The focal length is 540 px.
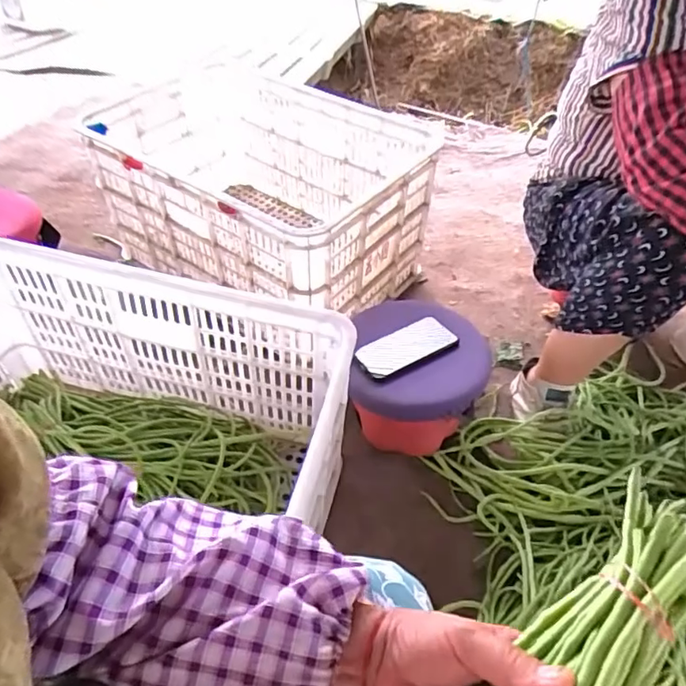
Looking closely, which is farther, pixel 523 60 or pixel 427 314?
pixel 523 60

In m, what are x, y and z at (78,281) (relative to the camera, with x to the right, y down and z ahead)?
(-0.370, -0.086, 0.753)

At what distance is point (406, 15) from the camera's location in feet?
7.06

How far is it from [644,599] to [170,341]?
674 mm

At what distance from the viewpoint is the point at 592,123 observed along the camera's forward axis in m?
0.82

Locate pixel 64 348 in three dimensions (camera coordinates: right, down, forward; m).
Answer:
(-0.456, 0.008, 0.884)

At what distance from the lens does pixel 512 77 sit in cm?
240.8

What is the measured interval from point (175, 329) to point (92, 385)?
0.29m

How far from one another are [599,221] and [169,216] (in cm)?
71.9

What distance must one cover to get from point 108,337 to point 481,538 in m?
0.64

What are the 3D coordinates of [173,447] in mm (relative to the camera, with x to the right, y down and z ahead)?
(-255, 157, 813)

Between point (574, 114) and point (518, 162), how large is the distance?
0.69 meters

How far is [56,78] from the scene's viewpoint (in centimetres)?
169.0

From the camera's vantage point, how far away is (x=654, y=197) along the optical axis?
0.63 metres

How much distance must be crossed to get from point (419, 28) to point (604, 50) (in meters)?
1.69

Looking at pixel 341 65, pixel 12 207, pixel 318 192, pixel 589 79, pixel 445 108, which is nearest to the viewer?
pixel 589 79

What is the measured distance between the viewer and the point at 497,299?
117.0cm

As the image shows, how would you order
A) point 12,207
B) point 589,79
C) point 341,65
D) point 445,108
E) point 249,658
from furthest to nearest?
point 445,108
point 341,65
point 12,207
point 589,79
point 249,658

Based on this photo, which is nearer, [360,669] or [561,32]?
[360,669]

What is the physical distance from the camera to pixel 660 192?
0.64m

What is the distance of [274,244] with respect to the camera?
0.83 metres

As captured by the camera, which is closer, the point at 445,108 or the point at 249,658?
the point at 249,658

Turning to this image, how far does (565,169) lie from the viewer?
3.021 ft
